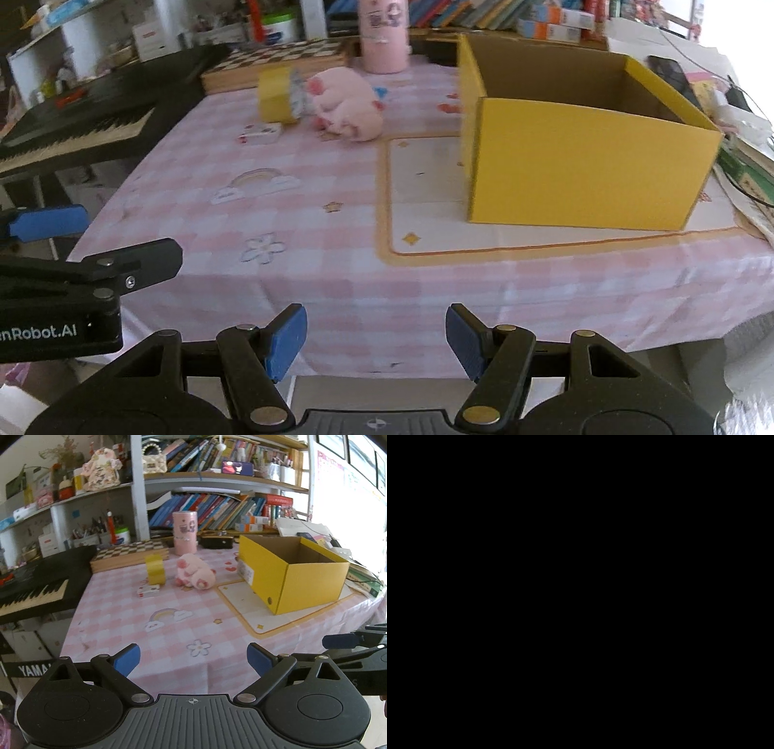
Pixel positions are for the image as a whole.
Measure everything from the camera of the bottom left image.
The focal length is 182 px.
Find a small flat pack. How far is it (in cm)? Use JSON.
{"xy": [148, 591], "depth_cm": 42.9}
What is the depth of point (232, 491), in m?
0.752
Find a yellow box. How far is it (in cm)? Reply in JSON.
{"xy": [302, 580], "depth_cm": 31.9}
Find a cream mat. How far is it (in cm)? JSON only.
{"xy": [244, 604], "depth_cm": 39.8}
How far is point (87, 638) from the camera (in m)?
0.315
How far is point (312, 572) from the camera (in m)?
0.312
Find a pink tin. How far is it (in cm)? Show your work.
Location: (185, 533)
Edge pixels: (173, 533), (197, 533)
Span in pixels = 197 - 173 = 24 px
Actual span ≈ 8.6 cm
Depth = focal length × actual span / span in pixels = 182 × 8.6 / 24 = 65.2 cm
